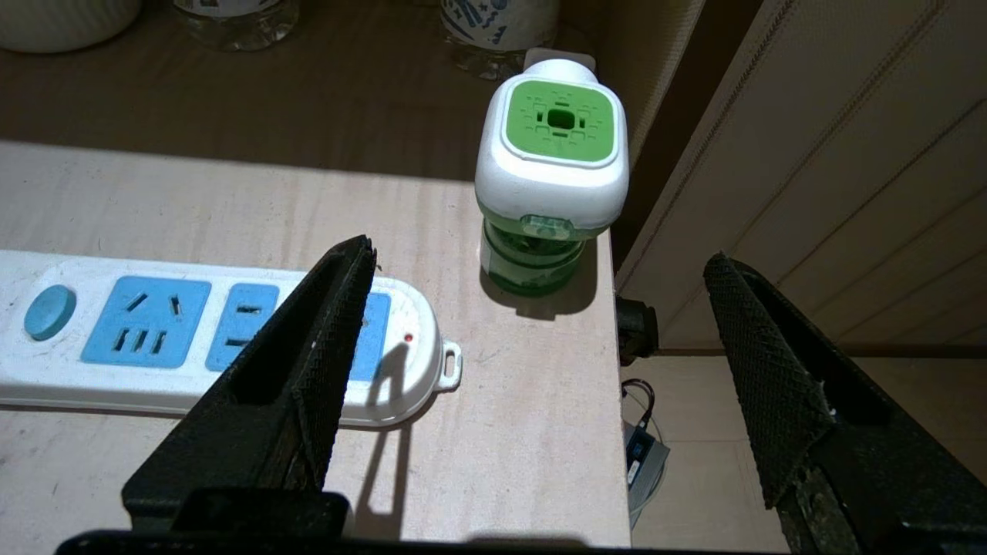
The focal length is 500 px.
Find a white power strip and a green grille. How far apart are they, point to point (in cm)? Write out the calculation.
White power strip: at (46, 375), depth ≈ 17.4 cm
Green grille: at (560, 114), depth ≈ 17.7 cm
Gap in the image plane ≈ 20.3 cm
Depth gap = 17.7 - 17.4 = 0.3 cm
Distance = √(gap in the image plane² + depth gap²) = √(20.3² + 0.3²) = 20.3 cm
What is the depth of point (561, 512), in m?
0.18
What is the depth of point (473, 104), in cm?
29.8
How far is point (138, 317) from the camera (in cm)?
18.5
